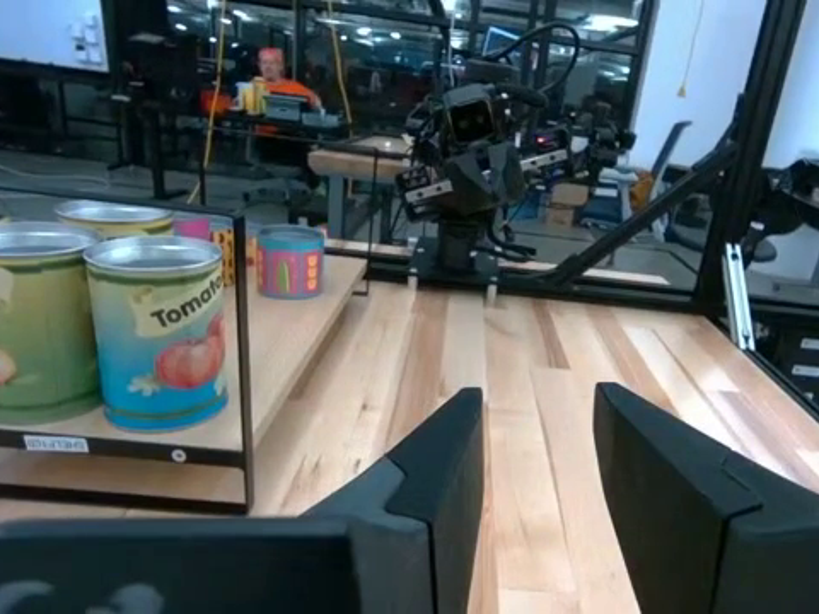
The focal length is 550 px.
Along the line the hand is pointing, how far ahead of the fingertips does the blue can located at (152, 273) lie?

176 mm ahead.

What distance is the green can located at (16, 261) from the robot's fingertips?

The fingertips are 305 mm from the green can located at (16, 261).

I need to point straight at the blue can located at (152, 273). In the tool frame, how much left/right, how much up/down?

To center the blue can located at (152, 273) on the tool axis, the gripper moves 183 mm left and 22 mm down.

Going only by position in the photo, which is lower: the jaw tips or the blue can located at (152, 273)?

In the photo, the jaw tips appear lower than the blue can located at (152, 273).

